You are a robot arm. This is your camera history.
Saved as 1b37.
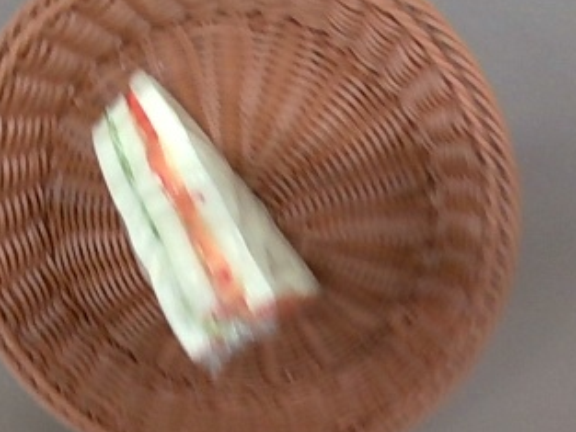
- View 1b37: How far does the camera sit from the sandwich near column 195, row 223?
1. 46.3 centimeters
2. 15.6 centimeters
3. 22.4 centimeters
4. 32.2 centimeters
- 4. 32.2 centimeters
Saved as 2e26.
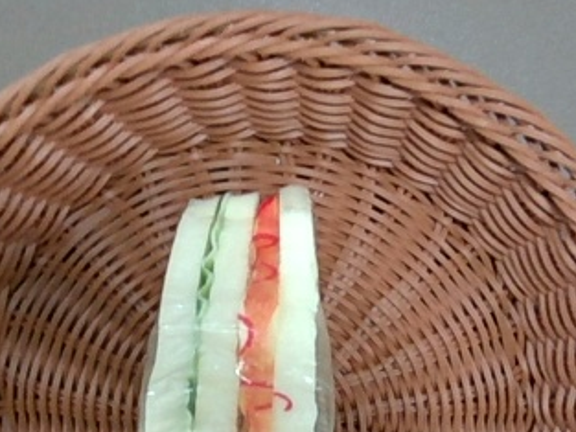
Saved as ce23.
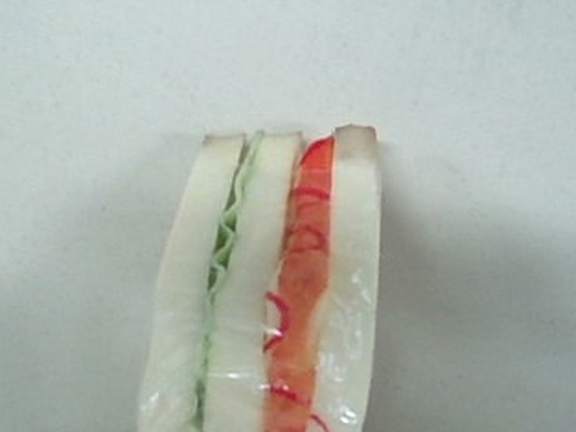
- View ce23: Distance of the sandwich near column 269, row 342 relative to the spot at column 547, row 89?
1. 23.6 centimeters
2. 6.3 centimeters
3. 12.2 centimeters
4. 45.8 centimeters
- 3. 12.2 centimeters
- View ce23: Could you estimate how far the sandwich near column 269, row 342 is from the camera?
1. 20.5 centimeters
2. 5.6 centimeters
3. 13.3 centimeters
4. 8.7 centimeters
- 3. 13.3 centimeters
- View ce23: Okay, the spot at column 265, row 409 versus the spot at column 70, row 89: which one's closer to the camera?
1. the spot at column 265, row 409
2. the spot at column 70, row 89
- 1. the spot at column 265, row 409
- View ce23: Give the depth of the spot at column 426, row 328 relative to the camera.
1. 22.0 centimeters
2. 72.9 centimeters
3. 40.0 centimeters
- 1. 22.0 centimeters
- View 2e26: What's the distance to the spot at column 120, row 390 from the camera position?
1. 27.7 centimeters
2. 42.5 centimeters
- 1. 27.7 centimeters
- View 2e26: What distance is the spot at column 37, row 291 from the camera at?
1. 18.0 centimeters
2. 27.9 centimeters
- 2. 27.9 centimeters
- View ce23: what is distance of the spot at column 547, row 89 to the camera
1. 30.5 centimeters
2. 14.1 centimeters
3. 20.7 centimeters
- 3. 20.7 centimeters
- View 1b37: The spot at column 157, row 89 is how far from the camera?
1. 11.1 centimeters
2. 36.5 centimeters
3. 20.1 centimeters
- 2. 36.5 centimeters
